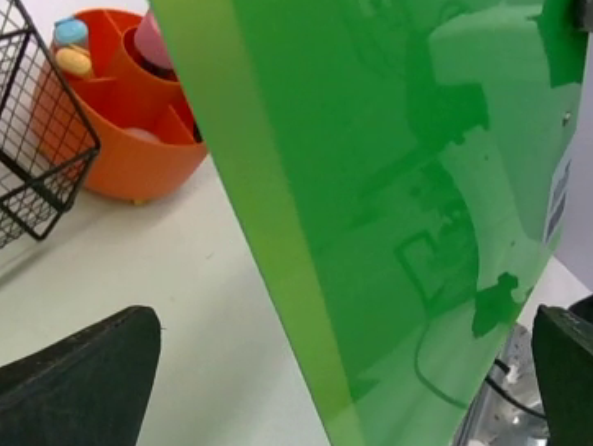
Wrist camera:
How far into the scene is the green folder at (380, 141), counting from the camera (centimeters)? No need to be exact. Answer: approx. 14 centimeters
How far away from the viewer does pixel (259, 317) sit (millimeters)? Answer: approx. 575 millimeters
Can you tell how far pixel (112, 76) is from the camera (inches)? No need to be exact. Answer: approx. 20 inches
